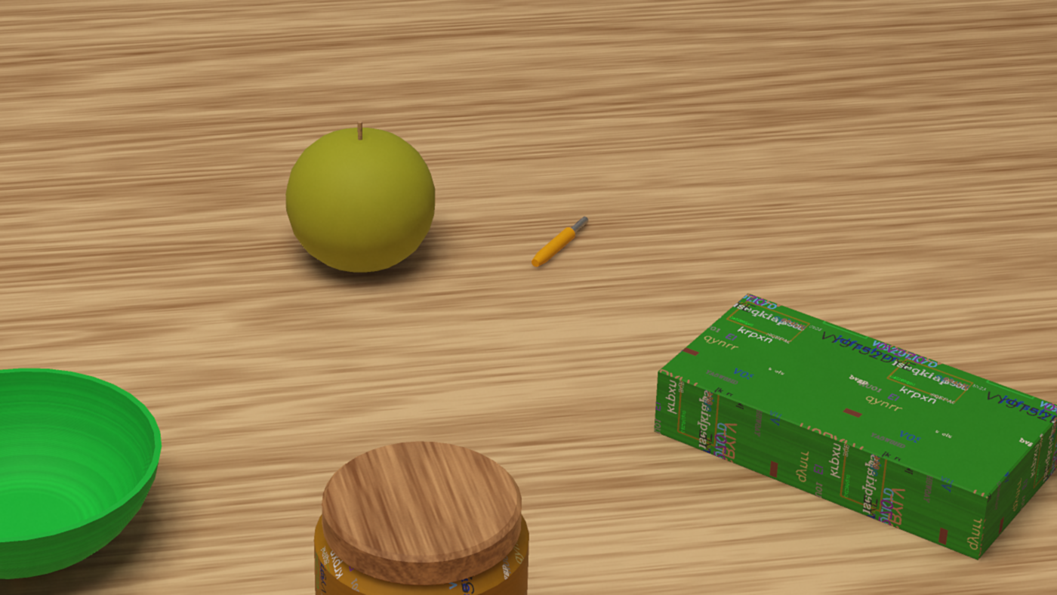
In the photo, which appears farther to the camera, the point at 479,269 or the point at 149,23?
the point at 149,23

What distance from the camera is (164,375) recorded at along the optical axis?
128.9cm

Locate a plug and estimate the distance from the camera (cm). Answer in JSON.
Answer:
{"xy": [558, 243], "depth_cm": 139.5}

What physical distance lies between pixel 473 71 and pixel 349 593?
0.609m

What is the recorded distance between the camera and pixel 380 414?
1266mm

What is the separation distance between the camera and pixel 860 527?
1198 mm

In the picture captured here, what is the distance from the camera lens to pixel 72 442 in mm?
1208

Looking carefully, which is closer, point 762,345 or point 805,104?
point 762,345

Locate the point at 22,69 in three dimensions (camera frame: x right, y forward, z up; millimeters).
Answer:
(-307, 1564, 138)

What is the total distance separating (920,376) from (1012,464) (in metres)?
0.078

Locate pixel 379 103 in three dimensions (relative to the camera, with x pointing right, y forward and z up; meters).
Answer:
(-0.089, 1.539, 0.116)

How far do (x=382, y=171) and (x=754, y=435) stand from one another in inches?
9.89

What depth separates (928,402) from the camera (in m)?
1.221

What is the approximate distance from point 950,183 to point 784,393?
0.298 meters

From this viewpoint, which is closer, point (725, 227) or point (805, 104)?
point (725, 227)

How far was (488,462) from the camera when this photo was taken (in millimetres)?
1063

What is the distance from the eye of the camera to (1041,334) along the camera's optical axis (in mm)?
1343

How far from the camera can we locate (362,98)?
1.543 meters
